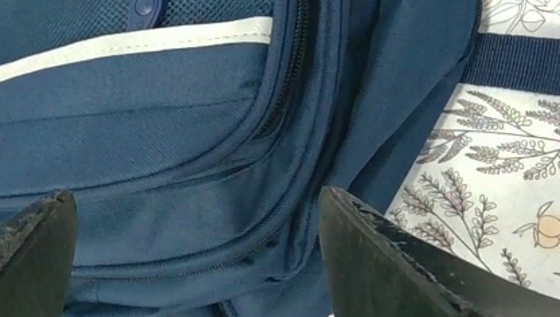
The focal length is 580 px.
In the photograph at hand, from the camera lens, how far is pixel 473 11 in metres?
0.257

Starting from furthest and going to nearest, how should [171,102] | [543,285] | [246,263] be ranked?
[543,285] → [246,263] → [171,102]

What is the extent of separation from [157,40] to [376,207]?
0.120m

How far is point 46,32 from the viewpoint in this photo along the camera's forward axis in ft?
0.769

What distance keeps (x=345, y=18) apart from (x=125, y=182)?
100 millimetres

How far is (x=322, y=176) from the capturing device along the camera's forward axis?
9.01 inches

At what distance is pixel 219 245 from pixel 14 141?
0.101 metres

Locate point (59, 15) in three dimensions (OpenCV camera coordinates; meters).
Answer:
(-0.093, -0.061, 0.233)

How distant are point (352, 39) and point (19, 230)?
6.12 inches

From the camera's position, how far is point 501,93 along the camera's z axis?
0.270 m

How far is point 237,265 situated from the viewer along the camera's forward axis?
0.745 feet

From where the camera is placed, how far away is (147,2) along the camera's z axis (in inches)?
8.40

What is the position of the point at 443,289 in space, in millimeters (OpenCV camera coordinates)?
(22, 18, 86)

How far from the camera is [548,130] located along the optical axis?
26.1 centimetres

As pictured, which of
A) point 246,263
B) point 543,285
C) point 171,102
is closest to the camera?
point 171,102

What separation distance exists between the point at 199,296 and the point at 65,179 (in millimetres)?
71

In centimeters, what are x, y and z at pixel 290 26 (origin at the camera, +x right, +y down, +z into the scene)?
(0.3, -4.5, 19.7)

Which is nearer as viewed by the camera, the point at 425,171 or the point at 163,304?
the point at 163,304

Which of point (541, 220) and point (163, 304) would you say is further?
point (541, 220)

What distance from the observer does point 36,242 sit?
109 millimetres

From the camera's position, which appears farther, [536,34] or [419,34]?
[536,34]

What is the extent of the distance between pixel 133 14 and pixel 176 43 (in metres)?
0.024

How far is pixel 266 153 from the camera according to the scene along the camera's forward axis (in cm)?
21.0
